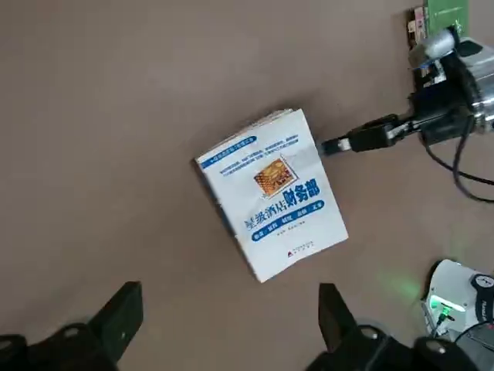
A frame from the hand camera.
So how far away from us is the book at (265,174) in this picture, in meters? About 0.456 m
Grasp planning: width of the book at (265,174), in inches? About 6.6 in
